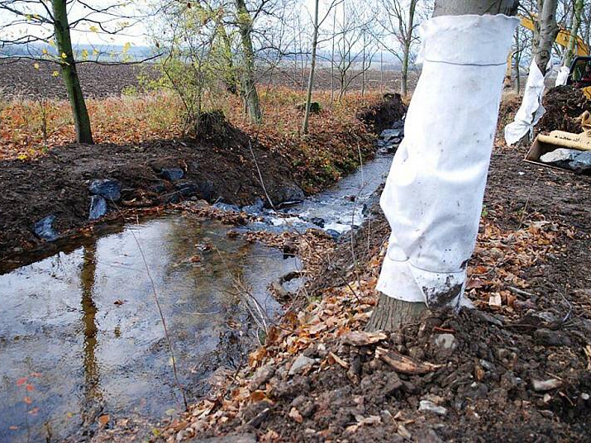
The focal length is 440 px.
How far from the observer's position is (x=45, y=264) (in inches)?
265

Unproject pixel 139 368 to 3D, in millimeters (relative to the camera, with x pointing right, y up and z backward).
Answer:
(-1588, -1491, -4486)

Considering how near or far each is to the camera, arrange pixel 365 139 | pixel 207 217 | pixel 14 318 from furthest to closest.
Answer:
1. pixel 365 139
2. pixel 207 217
3. pixel 14 318

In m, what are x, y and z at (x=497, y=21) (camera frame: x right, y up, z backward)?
(1.03, 1.02, -2.27)

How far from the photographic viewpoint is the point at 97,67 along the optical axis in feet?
101

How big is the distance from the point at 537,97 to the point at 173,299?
9.06 metres

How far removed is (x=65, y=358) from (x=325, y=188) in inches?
369

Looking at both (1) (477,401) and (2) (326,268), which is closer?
(1) (477,401)

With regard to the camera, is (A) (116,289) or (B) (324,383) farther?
(A) (116,289)

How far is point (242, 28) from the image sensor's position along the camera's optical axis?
41.0ft

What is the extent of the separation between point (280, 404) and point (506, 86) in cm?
2372

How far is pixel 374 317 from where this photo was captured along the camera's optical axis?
2.82 m

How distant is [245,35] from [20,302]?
31.7 ft

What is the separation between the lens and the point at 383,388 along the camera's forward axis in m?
2.40

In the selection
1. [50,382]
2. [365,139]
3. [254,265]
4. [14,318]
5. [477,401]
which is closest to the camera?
[477,401]

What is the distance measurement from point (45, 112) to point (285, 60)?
7.86m

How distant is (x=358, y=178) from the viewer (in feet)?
46.6

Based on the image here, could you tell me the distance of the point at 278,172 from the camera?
478 inches

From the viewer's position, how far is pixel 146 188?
9424 millimetres

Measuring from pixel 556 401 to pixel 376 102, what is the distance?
21069mm

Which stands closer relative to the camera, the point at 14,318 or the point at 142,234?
the point at 14,318

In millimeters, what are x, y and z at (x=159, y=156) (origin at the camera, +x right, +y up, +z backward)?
(-3175, 1520, -10338)

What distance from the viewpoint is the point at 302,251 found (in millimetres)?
7345
